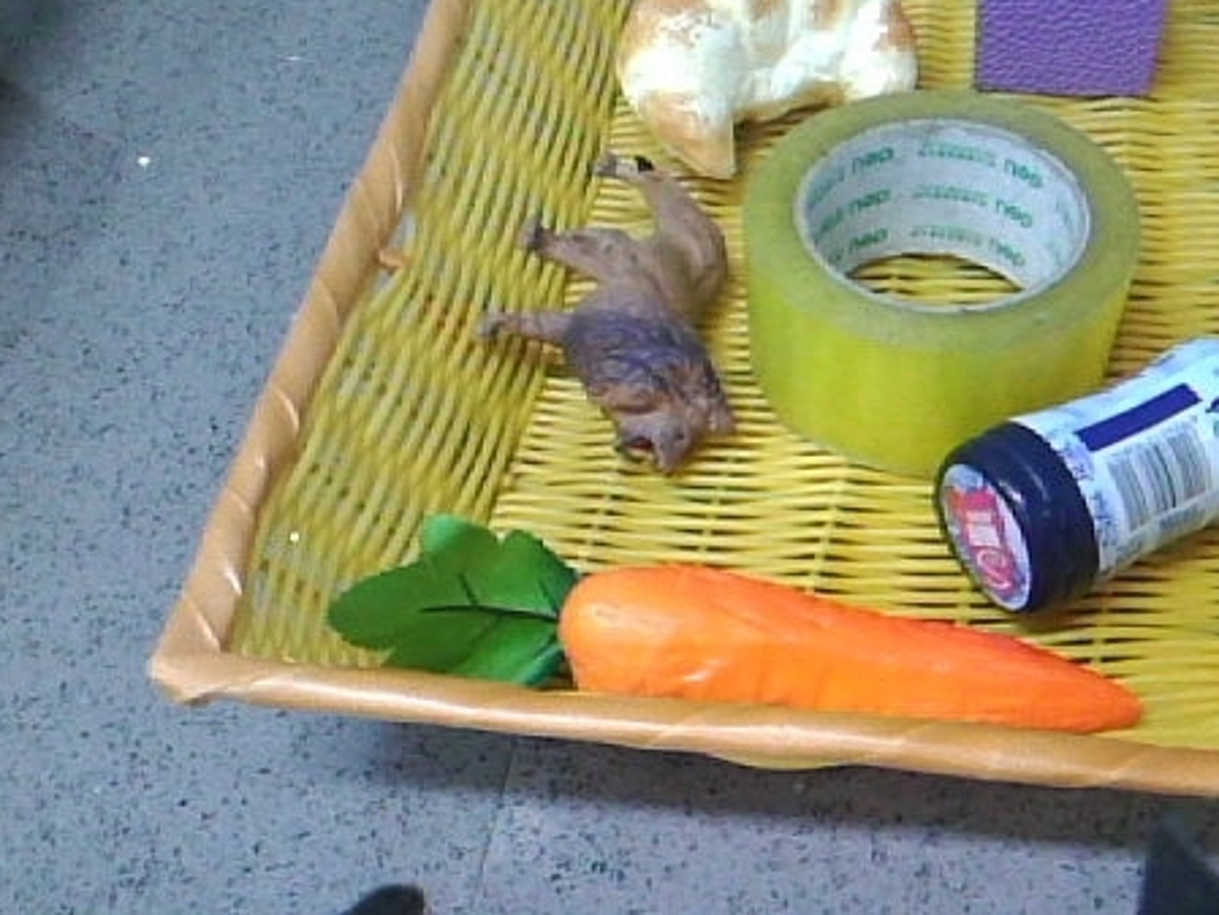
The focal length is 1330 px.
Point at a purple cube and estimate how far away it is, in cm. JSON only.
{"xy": [1046, 39], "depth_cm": 45.0}
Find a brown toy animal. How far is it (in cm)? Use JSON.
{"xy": [628, 340], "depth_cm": 37.3}
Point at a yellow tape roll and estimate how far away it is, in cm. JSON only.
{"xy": [973, 177], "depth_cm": 40.7}
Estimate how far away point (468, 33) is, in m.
0.42
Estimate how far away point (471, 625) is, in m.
0.32
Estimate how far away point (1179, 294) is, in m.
0.42
